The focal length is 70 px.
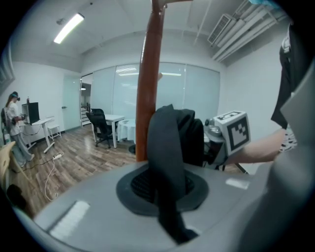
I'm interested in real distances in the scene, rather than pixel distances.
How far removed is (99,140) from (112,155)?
745 mm

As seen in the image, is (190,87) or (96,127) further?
(190,87)

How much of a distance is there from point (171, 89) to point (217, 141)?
83.32 inches

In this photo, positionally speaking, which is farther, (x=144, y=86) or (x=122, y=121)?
(x=122, y=121)

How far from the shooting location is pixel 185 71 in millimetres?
1795

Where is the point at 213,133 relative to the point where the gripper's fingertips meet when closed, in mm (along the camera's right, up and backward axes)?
(118, 31, -34)

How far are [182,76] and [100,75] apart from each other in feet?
9.309

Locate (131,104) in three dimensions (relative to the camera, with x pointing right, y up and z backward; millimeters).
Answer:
(-816, 603, -2160)

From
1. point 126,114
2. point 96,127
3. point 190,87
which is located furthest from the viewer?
point 126,114

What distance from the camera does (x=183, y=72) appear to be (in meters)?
1.811

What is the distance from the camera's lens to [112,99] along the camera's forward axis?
2.185 metres

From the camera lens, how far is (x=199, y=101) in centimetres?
194.0

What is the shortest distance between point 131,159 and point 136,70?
2.460 m

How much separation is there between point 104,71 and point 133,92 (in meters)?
1.549

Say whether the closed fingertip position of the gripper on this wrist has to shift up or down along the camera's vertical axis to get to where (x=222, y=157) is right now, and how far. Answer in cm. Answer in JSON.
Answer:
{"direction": "down", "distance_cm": 2.2}

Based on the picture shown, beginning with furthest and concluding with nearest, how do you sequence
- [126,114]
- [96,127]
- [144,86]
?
[126,114] → [96,127] → [144,86]

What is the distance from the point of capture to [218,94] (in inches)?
71.60

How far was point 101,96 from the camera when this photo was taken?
7.254 feet

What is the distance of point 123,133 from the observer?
1389mm

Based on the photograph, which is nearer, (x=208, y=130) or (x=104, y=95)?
(x=208, y=130)

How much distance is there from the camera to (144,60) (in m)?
0.101

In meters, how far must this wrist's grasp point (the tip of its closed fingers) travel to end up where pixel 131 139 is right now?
1.404

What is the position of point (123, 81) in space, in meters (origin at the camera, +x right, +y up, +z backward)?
(-1.086, 1.365, -2.020)

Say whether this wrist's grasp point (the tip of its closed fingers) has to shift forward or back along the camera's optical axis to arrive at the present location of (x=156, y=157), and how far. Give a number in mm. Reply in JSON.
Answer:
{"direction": "back", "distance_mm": 20}

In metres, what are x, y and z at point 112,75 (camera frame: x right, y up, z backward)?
(-1.526, 1.642, -2.004)

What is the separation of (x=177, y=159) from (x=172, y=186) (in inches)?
1.38

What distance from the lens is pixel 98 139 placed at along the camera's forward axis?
1957 millimetres
